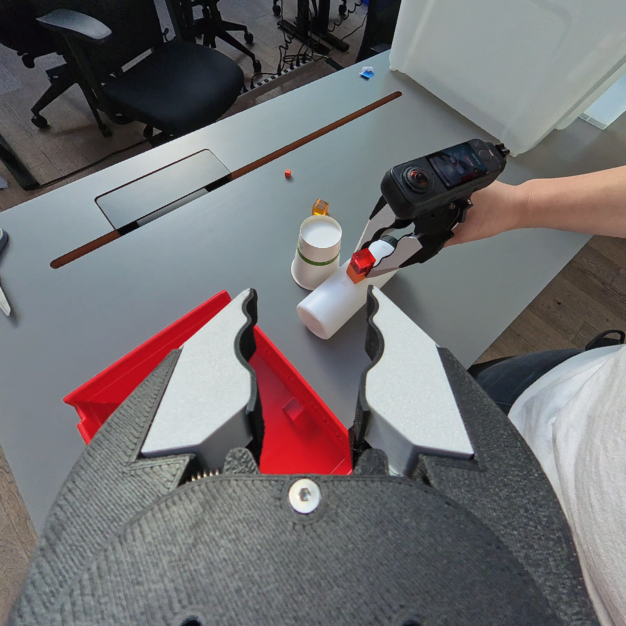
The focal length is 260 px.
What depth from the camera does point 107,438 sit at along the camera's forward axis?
6.4 cm

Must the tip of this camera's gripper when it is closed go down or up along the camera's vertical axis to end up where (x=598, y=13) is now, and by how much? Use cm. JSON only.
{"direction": "up", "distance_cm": 48.4}

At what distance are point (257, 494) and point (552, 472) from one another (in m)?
0.339

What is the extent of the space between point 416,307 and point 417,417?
17.28 inches

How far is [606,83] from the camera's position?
1.884 ft

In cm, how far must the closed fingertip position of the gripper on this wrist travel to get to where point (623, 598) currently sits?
30.0

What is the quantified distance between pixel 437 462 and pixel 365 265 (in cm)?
32.5

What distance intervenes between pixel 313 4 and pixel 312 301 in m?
3.017

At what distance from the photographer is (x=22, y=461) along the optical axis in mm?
349

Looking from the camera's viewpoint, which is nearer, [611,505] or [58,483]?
[611,505]

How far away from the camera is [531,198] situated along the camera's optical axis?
0.982 ft

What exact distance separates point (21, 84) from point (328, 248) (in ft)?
9.154

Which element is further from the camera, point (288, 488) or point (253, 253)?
point (253, 253)

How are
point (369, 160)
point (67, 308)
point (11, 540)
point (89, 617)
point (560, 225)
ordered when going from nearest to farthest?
point (89, 617)
point (560, 225)
point (67, 308)
point (369, 160)
point (11, 540)

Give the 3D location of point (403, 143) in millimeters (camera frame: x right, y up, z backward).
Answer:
(221, 413, -640)

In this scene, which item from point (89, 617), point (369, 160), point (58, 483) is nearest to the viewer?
point (89, 617)

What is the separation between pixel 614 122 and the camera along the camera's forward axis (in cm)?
77.3

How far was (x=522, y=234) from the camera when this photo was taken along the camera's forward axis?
0.556 m

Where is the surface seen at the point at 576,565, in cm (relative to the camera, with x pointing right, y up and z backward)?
(4.6, -4.4, -4.6)

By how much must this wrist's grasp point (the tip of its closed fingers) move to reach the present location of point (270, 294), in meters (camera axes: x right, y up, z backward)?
(-0.074, 0.018, -0.314)

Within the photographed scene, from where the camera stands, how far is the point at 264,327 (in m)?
0.442

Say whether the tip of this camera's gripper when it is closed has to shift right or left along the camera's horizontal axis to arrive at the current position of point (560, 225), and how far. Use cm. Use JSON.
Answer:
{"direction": "right", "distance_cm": 28.9}

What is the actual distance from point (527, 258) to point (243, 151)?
0.647 meters

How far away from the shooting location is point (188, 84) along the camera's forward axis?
1.092 meters

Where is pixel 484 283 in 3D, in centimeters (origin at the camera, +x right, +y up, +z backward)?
(32.9, 5.6, -50.4)

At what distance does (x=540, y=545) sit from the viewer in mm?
47

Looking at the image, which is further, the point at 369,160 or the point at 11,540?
the point at 11,540
